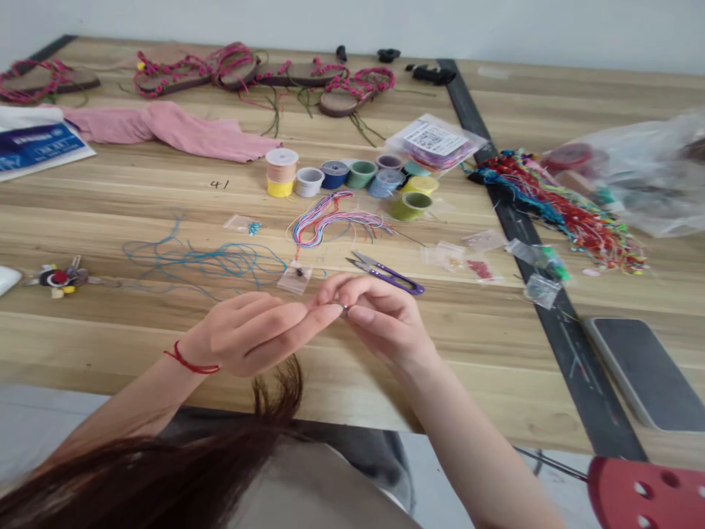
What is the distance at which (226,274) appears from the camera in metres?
0.292

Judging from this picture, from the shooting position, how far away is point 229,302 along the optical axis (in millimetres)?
144

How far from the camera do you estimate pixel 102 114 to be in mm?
332

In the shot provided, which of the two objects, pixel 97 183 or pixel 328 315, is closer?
pixel 328 315

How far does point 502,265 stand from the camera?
44.7 cm

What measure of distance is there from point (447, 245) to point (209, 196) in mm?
410

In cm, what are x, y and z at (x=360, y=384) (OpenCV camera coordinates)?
(0.6, 18.4, 28.3)

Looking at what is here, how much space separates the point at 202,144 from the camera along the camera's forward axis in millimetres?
380

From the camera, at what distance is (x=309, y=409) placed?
24.5 centimetres

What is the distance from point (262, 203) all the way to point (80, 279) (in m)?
0.320

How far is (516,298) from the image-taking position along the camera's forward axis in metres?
0.421

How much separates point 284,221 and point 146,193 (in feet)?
0.850

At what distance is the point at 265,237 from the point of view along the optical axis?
1.122 ft

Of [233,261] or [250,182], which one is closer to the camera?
[233,261]

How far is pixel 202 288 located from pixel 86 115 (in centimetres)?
56.7

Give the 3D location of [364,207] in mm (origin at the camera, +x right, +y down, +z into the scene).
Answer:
(15, -130, 427)

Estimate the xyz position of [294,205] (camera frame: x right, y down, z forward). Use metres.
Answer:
(-0.099, -0.137, 0.391)

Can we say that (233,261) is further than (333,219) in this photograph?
No

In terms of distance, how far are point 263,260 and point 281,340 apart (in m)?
0.227

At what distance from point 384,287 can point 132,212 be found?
1.359ft

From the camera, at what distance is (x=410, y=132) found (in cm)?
38.2
